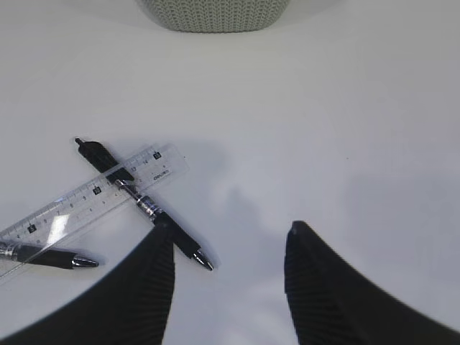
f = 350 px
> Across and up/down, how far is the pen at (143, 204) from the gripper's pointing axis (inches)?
left 2.3 in and down 2.5 in
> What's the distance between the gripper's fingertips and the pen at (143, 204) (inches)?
5.8 in
